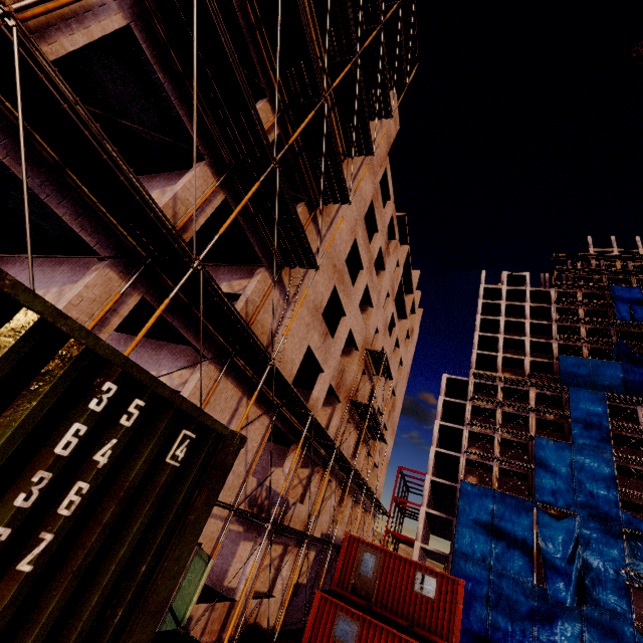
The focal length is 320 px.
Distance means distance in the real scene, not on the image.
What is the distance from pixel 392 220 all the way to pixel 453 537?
126 ft

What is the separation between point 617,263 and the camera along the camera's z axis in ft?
212

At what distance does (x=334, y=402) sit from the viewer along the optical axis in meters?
21.4

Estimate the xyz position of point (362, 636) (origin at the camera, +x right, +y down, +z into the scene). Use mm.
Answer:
(1688, 13065, 13336)

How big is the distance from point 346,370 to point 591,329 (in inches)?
2206

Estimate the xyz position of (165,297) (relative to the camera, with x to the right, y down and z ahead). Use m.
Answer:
(-3.96, -0.60, 8.16)

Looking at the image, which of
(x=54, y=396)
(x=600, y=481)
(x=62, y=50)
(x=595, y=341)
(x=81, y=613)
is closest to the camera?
(x=54, y=396)

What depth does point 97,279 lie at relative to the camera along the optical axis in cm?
667

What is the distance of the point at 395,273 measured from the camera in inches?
1212

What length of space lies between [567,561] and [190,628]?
41.3 m

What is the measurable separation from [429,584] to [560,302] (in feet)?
194

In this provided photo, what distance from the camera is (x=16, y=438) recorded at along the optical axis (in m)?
1.50

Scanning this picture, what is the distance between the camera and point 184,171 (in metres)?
9.98

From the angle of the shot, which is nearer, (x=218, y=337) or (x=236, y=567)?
(x=218, y=337)

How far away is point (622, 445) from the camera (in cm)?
4319

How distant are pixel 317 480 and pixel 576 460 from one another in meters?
38.1

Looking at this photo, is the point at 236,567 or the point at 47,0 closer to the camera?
the point at 47,0

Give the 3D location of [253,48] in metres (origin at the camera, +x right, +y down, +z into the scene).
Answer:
(-2.12, -8.52, 10.04)

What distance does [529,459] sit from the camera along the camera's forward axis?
138 feet

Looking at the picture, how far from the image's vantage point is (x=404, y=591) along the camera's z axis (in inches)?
620

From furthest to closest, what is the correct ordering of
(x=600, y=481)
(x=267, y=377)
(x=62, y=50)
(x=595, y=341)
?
(x=595, y=341) → (x=600, y=481) → (x=267, y=377) → (x=62, y=50)

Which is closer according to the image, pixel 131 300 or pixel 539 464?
pixel 131 300

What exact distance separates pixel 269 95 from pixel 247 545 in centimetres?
2117
